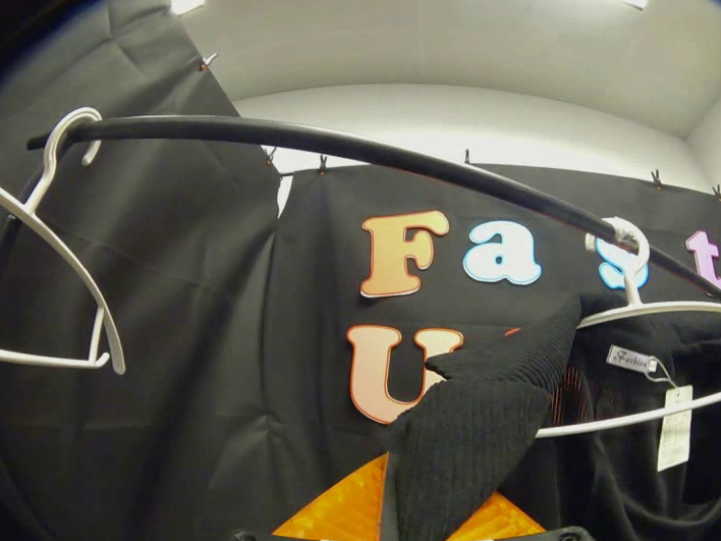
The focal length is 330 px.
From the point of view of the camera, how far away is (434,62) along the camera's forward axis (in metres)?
1.782

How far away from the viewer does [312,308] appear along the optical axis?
1045 mm

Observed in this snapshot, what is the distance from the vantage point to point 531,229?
0.881 metres

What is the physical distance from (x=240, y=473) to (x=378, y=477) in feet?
2.949

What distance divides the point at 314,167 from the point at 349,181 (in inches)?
8.76

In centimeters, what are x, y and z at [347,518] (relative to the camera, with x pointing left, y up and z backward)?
(0.7, -8.1, -6.9)

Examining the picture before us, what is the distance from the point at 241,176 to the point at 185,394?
788 millimetres

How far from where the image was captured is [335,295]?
1.028 metres

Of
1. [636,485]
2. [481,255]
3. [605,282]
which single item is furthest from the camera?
[481,255]

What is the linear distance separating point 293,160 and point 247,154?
0.340 m

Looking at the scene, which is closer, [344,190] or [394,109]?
[344,190]

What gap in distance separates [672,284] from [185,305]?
141.0cm

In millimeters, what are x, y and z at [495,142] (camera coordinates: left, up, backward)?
(-721, 845, -1595)

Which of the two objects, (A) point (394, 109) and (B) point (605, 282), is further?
(A) point (394, 109)

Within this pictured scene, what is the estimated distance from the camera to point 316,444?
33.03 inches

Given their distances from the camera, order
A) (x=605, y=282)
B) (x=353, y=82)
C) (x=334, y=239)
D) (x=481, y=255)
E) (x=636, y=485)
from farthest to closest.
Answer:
(x=353, y=82)
(x=334, y=239)
(x=481, y=255)
(x=605, y=282)
(x=636, y=485)

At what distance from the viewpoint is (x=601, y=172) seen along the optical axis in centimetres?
97.2

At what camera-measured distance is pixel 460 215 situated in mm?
1009

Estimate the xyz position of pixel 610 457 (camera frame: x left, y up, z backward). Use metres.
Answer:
(-0.162, -0.138, -0.132)

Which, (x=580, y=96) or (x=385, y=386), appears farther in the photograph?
(x=580, y=96)

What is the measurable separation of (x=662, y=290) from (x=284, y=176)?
152.1 centimetres

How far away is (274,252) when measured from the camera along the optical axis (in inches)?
45.21

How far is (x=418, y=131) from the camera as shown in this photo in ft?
5.708
